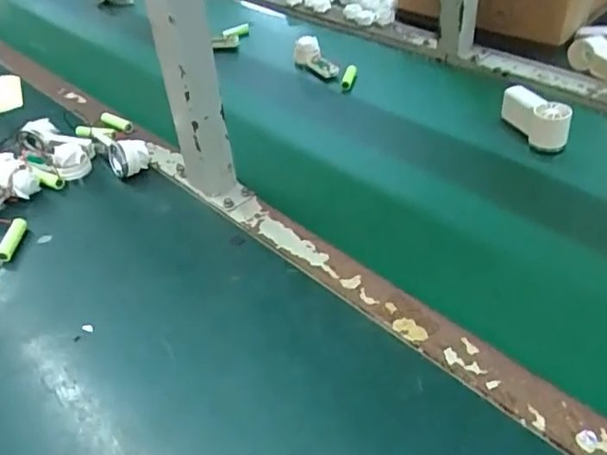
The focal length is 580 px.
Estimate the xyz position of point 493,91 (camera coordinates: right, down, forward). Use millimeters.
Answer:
(255, -182, 773)

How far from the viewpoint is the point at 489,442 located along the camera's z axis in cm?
38.9

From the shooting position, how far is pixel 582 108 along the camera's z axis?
68.6 cm

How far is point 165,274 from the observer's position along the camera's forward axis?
54.6 cm

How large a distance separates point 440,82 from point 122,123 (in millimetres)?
445

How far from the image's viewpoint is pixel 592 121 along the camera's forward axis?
0.67 metres

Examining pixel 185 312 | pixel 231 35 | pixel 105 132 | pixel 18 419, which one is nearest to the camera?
pixel 18 419

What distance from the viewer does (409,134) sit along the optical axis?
727mm

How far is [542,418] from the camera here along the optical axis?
39.8 centimetres

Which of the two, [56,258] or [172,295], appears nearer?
[172,295]

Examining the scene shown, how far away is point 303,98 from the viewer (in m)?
0.79

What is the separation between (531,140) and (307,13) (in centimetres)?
49.6

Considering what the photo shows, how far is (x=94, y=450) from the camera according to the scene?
0.42 m

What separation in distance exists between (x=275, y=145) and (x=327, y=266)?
0.23 metres

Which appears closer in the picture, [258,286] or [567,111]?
[258,286]

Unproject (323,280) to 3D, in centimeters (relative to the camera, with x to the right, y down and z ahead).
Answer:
(1.8, 4.8, 52.3)

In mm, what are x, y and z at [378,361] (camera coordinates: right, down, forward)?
(58, 103, 445)

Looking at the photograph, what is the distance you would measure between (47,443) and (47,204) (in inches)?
12.88

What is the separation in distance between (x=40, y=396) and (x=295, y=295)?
0.730ft

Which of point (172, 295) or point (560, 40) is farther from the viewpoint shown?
point (560, 40)

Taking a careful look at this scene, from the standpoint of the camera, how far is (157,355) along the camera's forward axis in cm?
48.8

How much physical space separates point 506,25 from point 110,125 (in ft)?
1.83

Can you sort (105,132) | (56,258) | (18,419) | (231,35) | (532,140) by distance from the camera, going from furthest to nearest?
(231,35) → (105,132) → (532,140) → (56,258) → (18,419)
